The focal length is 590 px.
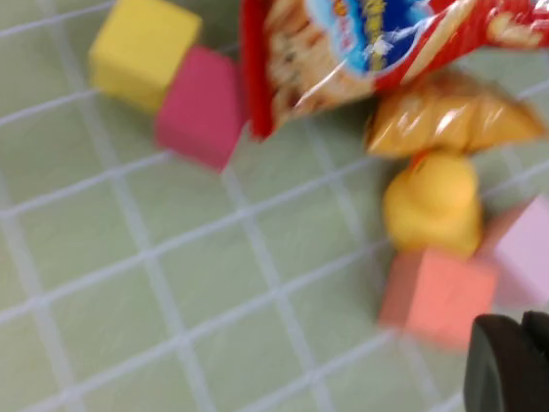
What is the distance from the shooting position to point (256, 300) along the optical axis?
0.275 meters

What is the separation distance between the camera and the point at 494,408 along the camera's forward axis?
0.095m

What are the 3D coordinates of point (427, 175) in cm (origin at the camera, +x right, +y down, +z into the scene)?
(7.1, -1.4, 27.4)

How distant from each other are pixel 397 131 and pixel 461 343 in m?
0.099

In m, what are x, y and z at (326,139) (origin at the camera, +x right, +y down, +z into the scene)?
(0.027, -0.034, 0.303)

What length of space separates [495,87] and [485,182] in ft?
0.169

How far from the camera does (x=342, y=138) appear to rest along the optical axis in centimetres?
30.5

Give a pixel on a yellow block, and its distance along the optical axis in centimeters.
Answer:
(143, 46), 25.9 centimeters

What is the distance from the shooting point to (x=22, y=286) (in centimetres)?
25.6

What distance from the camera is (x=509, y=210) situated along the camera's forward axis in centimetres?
29.6

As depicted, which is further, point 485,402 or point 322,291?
point 322,291

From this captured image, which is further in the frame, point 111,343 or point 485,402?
point 111,343

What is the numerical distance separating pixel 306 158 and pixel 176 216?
0.072 metres

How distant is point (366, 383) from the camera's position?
10.81 inches

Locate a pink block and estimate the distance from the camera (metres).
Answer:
(202,108), 0.257 metres

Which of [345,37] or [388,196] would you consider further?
[388,196]

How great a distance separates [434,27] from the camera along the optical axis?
0.862 feet

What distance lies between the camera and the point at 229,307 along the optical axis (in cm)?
27.1

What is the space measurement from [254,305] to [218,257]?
28 millimetres
